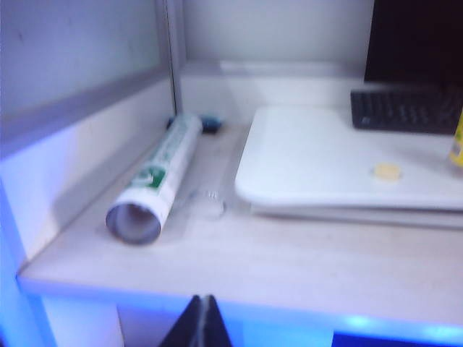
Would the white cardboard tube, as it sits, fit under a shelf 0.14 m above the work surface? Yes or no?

Yes

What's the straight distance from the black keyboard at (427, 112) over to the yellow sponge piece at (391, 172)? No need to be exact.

0.29 m

